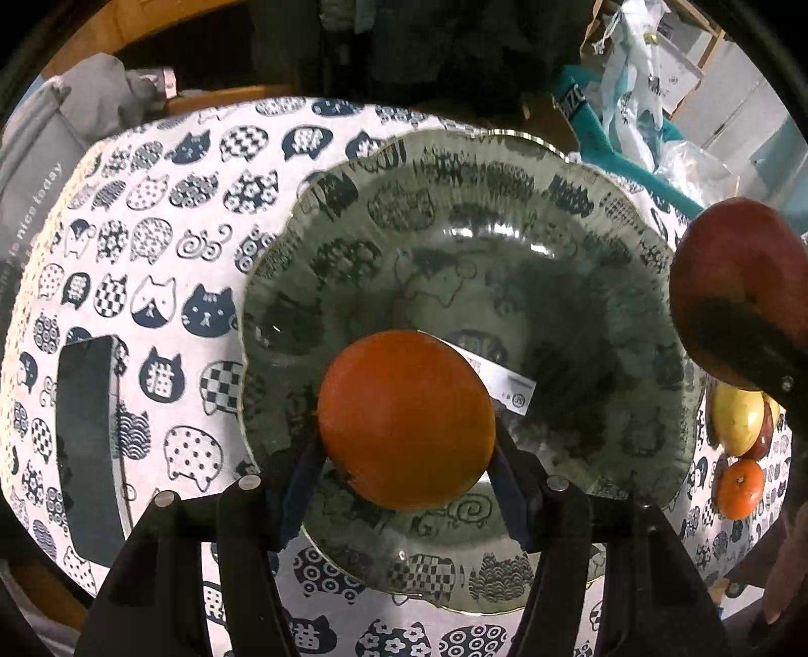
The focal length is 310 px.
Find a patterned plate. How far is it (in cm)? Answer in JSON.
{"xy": [492, 245], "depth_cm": 19.0}
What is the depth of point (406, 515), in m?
0.148
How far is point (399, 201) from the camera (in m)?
0.186
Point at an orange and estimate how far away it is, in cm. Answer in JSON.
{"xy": [405, 414], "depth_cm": 8.5}
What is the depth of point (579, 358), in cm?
17.2
